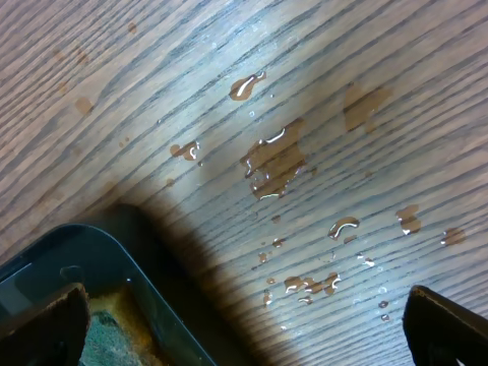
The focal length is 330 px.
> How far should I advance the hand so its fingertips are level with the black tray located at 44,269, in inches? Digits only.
3.8
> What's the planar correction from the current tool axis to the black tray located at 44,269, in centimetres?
13.1 to the left, 6.9 down
